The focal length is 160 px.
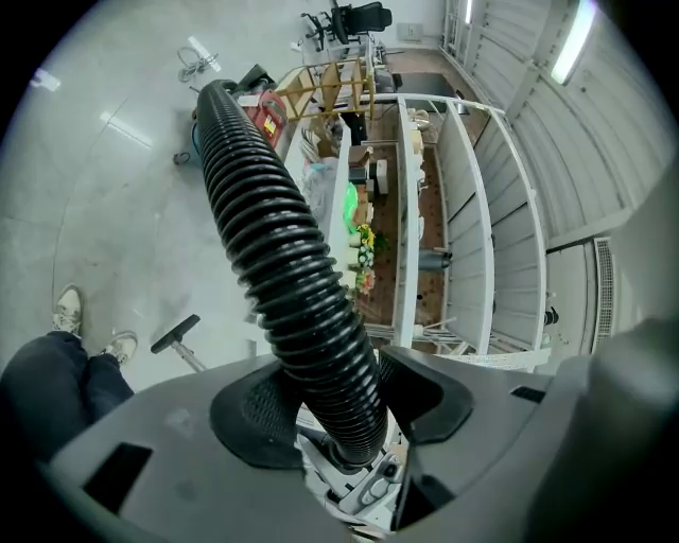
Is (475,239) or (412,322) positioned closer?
(412,322)

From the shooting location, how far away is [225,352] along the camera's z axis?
2.656 ft

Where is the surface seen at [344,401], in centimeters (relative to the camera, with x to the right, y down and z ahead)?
(0.0, 6.3, 6.4)

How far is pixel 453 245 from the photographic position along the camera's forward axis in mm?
1184

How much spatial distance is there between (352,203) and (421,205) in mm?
882

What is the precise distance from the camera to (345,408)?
0.065m

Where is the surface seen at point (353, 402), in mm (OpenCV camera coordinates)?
(5, 64, 64)

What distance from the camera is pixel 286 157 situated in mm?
1024

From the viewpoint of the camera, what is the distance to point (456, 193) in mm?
1061

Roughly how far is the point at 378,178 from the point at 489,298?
1182 millimetres

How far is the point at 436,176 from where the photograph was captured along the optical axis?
1.405m

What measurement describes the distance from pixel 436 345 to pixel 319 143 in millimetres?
2086

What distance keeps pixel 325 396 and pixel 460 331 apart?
123.2 cm

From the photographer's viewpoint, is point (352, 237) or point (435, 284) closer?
point (352, 237)

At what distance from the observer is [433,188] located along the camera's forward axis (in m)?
1.401

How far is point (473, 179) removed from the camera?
735mm

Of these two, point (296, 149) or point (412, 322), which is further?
point (296, 149)
